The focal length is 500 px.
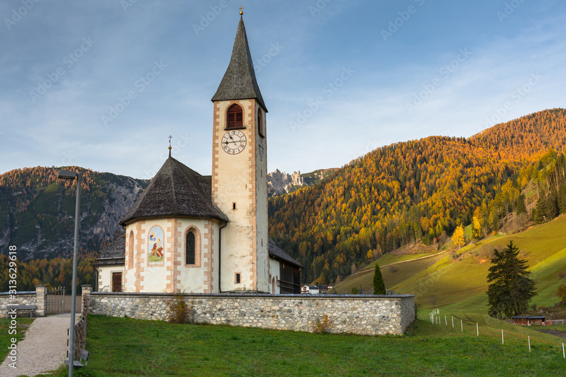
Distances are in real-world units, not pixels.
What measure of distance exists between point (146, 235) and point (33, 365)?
20439 mm

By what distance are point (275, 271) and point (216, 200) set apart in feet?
33.8

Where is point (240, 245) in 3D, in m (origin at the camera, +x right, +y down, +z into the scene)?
(-3.28, 4.39, 38.25)

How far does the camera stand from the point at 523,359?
21.3 meters

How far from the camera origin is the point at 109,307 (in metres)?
30.6

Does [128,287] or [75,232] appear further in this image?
[128,287]

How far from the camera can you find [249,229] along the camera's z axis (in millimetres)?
38562

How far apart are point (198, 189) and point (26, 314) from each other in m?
15.6

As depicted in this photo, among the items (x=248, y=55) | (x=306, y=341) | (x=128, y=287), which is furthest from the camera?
(x=248, y=55)

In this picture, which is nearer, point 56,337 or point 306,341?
point 56,337

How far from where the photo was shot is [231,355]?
68.6ft

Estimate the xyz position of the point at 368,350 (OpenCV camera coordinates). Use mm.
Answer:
(3906, 7423, 22859)

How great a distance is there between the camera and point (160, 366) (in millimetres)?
17812

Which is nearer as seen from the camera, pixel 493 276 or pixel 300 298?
pixel 300 298

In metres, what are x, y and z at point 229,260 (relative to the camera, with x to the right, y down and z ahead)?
(-4.08, 5.48, 38.00)

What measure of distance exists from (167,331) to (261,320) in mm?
5879

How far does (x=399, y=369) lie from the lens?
19125 millimetres

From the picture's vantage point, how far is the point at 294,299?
94.8ft

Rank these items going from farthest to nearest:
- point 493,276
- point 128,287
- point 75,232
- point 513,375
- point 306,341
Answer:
point 493,276 > point 128,287 > point 306,341 > point 513,375 > point 75,232

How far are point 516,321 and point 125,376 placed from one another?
179ft

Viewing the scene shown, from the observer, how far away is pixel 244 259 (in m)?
37.9

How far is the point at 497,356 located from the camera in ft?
72.1

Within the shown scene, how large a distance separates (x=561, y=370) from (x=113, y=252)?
36.9 metres
